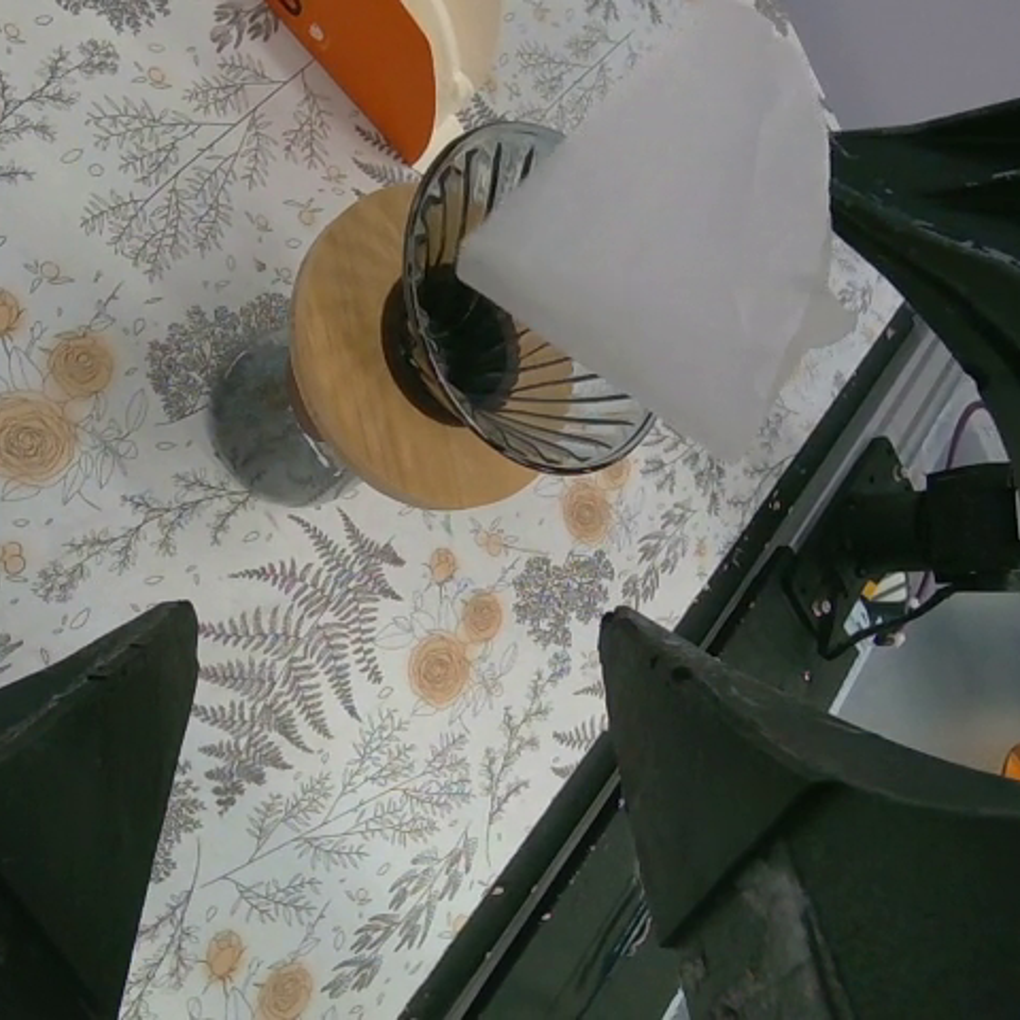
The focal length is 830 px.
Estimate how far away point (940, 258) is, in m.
0.204
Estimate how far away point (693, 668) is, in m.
0.109
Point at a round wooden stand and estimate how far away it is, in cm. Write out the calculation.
Pixel: (423, 462)
Edges: (325, 227), (443, 509)
Span in pixels = √((443 - 325)² + (509 - 227)²) = 306 px
True span ≈ 10.4 cm
Distance from the camera = focal length · true span / span in pixels = 830 · 10.4 / 306 = 28.2 cm
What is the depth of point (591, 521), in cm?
52.7
